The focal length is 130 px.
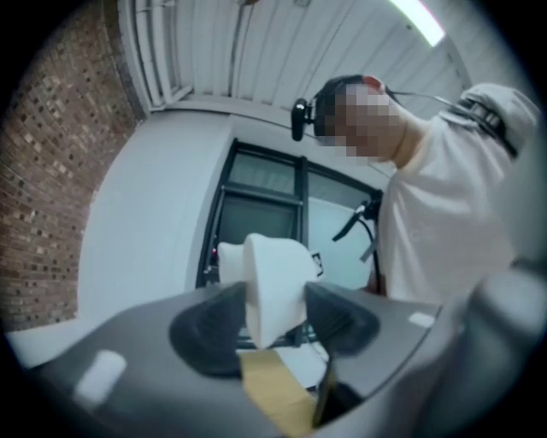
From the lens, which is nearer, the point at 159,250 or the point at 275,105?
the point at 159,250

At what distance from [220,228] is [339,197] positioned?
1.701 meters

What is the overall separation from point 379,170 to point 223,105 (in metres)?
2.354

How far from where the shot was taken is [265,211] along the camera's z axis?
1.413 meters

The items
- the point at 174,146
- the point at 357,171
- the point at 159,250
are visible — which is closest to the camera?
the point at 159,250

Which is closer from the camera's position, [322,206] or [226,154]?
[226,154]

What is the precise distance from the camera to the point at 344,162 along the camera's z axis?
1649 mm

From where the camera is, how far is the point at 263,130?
129.6 cm

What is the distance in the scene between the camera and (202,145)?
0.997m

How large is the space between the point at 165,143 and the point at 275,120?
3.871ft

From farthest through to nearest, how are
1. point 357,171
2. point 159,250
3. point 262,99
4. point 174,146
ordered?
point 357,171 → point 262,99 → point 174,146 → point 159,250

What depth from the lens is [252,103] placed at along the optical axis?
3.884 feet

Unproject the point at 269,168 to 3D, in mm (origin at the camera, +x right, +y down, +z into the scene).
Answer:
(-70, -707, 1688)

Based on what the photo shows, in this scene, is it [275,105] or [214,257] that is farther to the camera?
[275,105]

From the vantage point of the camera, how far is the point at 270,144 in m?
1.492

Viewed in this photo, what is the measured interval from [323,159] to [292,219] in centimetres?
98.4

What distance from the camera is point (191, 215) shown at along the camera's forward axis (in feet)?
2.656

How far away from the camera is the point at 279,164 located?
1.746 meters

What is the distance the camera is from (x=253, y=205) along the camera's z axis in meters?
1.388

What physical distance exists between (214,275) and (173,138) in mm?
1344

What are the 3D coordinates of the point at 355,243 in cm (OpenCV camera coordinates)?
(110.1, 32.3, 159.4)

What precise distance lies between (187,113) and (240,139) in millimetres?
718

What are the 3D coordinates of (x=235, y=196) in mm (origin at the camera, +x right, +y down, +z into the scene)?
(-403, -242, 1281)
